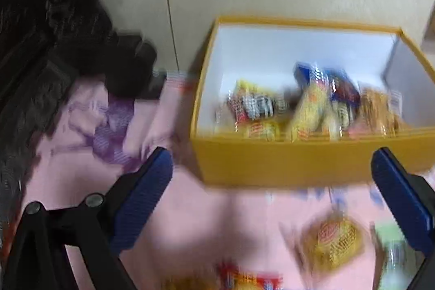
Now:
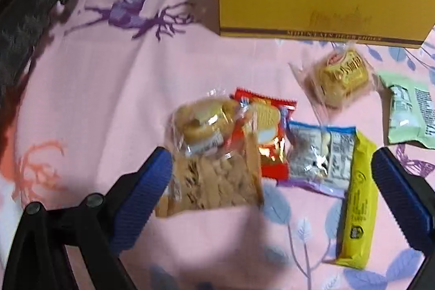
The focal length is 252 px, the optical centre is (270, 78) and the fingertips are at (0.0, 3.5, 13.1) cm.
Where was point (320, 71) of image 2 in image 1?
[310, 247]
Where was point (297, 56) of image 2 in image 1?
[288, 215]
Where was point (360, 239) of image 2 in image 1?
out of view
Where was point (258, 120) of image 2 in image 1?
out of view
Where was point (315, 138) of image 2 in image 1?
out of view
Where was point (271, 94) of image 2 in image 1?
[258, 265]
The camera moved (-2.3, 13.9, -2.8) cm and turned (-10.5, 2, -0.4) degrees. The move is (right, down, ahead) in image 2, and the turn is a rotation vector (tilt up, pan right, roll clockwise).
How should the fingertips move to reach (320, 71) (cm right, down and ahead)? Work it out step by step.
Match in image 1: (310, 247)
Lens distortion: too large to triangulate
Depth ≈ 27.1 cm
Right of the camera = (x − centre x) × depth / focal length = (320 − 270) × 27.1 / 252 = 5.4 cm
Down from the camera = (y − centre y) × depth / focal length = (71 − 78) × 27.1 / 252 = -0.8 cm
From the fingertips = (right, down, depth) − fingertips = (5.4, -0.8, 27.1) − (0.0, 3.5, 13.1) = (5.4, -4.3, 14.0) cm
Between the fingers? no
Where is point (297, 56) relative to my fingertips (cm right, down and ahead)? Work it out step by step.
Match in image 1: (288, 215)
Lens distortion: too large to triangulate
Depth ≈ 32.2 cm
Right of the camera = (x − centre x) × depth / focal length = (297 − 270) × 32.2 / 252 = 3.5 cm
Down from the camera = (y − centre y) × depth / focal length = (56 − 78) × 32.2 / 252 = -2.8 cm
From the fingertips = (right, down, depth) − fingertips = (3.5, -2.8, 32.2) − (0.0, 3.5, 13.1) = (3.5, -6.3, 19.1) cm
Between the fingers? no
